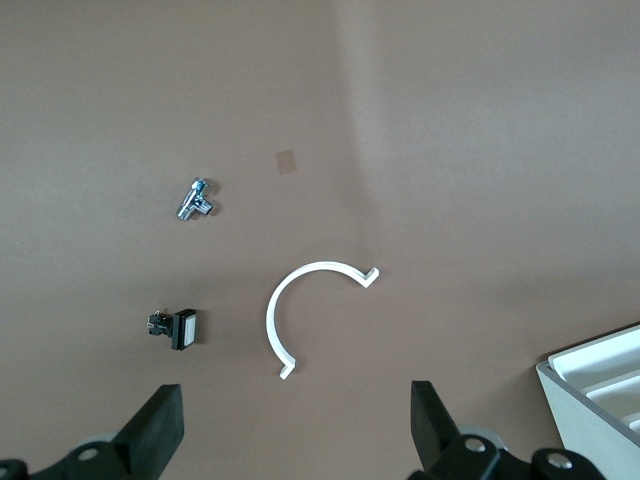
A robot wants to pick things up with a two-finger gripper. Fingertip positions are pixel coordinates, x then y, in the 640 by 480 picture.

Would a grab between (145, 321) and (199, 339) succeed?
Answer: Yes

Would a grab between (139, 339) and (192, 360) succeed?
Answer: No

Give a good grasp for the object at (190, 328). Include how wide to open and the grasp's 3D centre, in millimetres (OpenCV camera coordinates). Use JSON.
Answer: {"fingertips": [[174, 302], [181, 353]], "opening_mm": 73, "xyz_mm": [-204, 118, 543]}

